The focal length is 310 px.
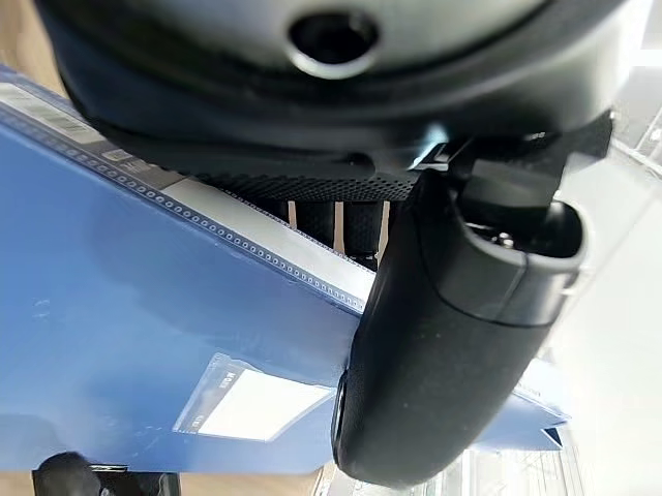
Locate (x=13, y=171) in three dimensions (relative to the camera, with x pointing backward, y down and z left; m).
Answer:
(-0.077, -0.022, 0.084)

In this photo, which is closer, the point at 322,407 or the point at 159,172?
the point at 159,172

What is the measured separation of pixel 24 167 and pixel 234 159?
60mm

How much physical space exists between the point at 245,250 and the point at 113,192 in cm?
3.6

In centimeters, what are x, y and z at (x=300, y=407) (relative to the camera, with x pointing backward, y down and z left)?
(-16.0, 7.6, 2.4)

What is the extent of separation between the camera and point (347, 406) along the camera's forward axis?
8.8 centimetres

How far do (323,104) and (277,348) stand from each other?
94 mm

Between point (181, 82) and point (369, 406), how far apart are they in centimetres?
7.8

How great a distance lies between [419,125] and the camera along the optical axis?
5.2cm

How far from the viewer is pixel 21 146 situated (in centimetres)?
7.5

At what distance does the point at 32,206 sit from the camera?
0.272 ft

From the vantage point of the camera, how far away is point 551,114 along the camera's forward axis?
0.049 m

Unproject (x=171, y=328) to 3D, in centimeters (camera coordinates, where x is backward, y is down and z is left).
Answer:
(-11.9, 2.6, 6.6)

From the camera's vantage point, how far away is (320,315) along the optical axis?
105 millimetres

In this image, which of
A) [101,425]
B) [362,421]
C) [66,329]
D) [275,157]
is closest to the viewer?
[275,157]

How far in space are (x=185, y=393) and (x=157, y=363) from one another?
0.026 metres

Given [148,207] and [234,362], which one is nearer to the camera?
[148,207]

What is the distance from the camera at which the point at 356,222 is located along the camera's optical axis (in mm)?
141

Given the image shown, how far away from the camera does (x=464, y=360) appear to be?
0.210ft

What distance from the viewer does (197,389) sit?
0.148 metres

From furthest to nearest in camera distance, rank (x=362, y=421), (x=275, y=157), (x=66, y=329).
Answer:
(x=66, y=329) > (x=362, y=421) > (x=275, y=157)

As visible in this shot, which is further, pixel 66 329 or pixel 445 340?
pixel 66 329
